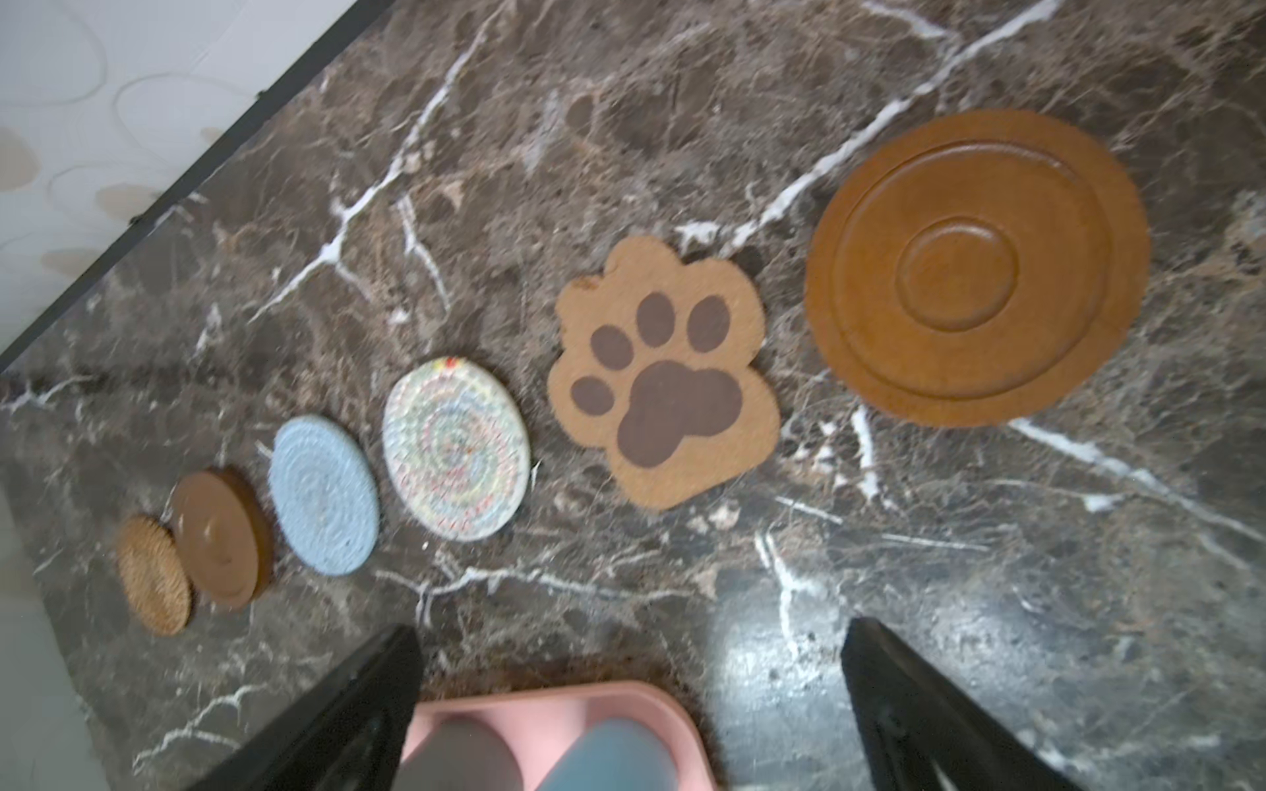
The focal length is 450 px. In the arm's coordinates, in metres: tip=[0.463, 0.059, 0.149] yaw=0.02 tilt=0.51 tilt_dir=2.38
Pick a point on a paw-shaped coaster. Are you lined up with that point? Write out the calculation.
Paw-shaped coaster: pixel (657, 393)
Going straight down, the gripper lands at: (726, 473)
Error right in the picture ≈ -0.034 m
Error up in the picture ≈ 0.035 m
Picture right, in the arm's axes = (cos(yaw), sin(yaw)) = (cos(0.02), sin(0.02)) = (1.000, 0.020)
Picture up, in the arm's axes = (-sin(yaw), cos(yaw)) = (-0.020, 1.000)
Move = error right × picture right + error up × picture up = -0.034 × (1.000, 0.020) + 0.035 × (-0.020, 1.000) = (-0.035, 0.034) m
Target = tip + move = (0.463, 0.059) + (-0.035, 0.034) = (0.428, 0.093) m
Distance to move = √((-0.035)² + 0.034²) = 0.049 m
Lined up (within 0.02 m)? 0.049 ≥ 0.02, so no
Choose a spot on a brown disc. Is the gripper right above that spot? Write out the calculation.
Brown disc: pixel (978, 273)
Going straight down, the gripper lands at: (726, 473)
Error right in the picture ≈ 0.093 m
Error up in the picture ≈ 0.083 m
Picture right, in the arm's axes = (cos(yaw), sin(yaw)) = (cos(0.02), sin(0.02)) = (1.000, 0.020)
Picture up, in the arm's axes = (-sin(yaw), cos(yaw)) = (-0.020, 1.000)
Move = error right × picture right + error up × picture up = 0.093 × (1.000, 0.020) + 0.083 × (-0.020, 1.000) = (0.091, 0.085) m
Target = tip + move = (0.463, 0.059) + (0.091, 0.085) = (0.554, 0.144) m
Distance to move = √(0.091² + 0.085²) = 0.125 m
Lined up (within 0.02 m)? 0.125 ≥ 0.02, so no
